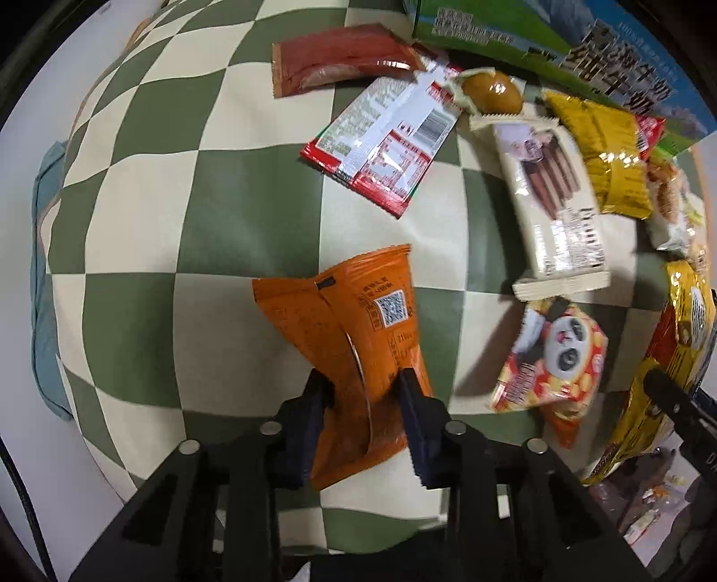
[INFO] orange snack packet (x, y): <354, 340>
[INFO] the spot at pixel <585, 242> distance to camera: 10.4 cm
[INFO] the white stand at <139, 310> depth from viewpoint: white stand not visible
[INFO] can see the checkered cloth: YES
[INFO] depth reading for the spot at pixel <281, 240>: 11.7 cm
